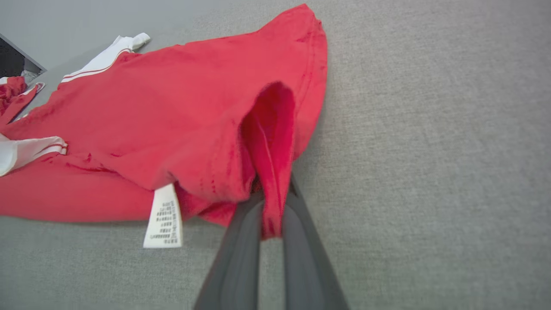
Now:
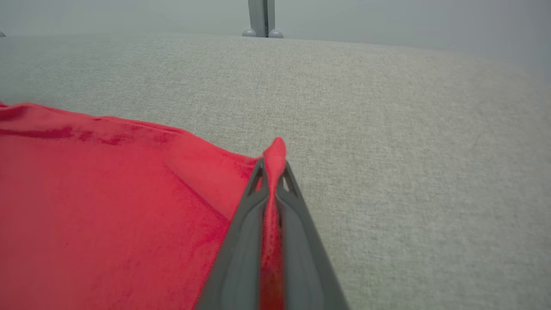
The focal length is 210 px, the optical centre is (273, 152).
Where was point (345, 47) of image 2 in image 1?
out of view
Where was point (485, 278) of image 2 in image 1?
[426, 38]
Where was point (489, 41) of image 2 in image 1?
out of view
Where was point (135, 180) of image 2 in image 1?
[198, 65]
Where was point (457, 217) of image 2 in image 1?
[405, 19]
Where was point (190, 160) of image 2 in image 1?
[227, 45]
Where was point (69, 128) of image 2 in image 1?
[151, 58]
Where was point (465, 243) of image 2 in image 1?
[411, 28]
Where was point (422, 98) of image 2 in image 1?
out of view
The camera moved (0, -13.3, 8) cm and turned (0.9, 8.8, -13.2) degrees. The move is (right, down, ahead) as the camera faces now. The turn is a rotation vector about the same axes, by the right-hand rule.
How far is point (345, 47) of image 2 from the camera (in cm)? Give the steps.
In image 1: out of view, so can't triangulate
Estimated depth ≈ 25.6 cm
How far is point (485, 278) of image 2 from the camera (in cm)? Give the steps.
In image 1: (426, 38)
Lens distortion: too large to triangulate
Estimated depth ≈ 10.8 cm
